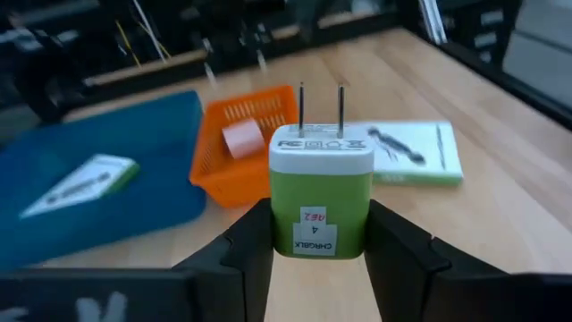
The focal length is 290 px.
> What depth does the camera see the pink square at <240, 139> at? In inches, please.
about 14 inches
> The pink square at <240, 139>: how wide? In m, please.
about 0.05 meters
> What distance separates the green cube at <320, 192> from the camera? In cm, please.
about 9 centimeters
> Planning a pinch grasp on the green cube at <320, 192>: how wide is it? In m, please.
about 0.03 meters
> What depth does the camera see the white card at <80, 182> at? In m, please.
about 0.36 meters
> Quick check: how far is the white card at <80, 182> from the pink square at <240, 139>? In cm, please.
about 21 centimeters
